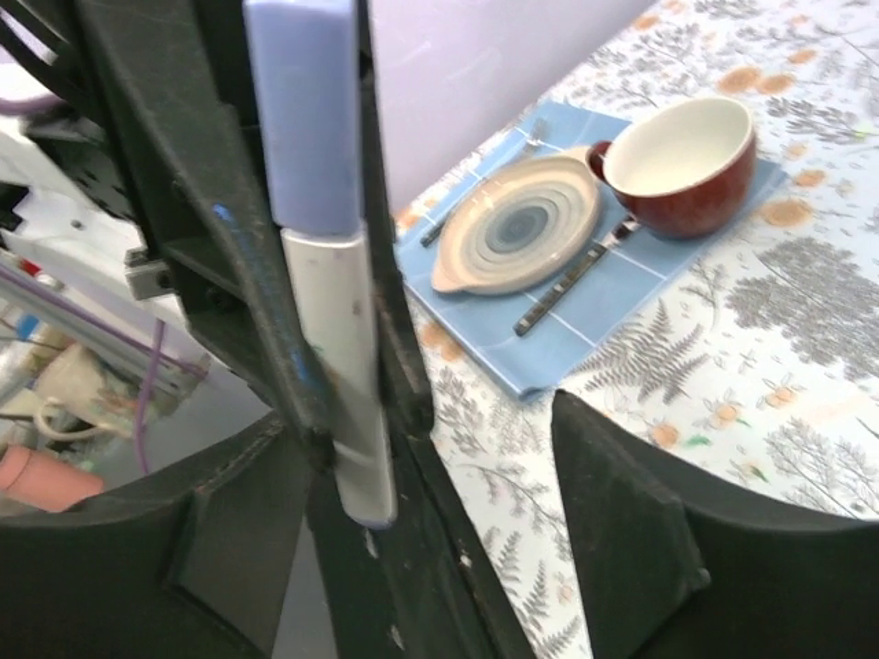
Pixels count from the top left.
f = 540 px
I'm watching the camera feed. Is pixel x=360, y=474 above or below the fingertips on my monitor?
Below
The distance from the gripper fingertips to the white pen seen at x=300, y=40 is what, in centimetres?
10.4 centimetres
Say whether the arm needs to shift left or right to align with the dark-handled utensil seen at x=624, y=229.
Right
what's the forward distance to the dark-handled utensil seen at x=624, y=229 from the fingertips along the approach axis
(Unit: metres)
0.321 metres
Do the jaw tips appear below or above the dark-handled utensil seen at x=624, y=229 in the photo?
Below
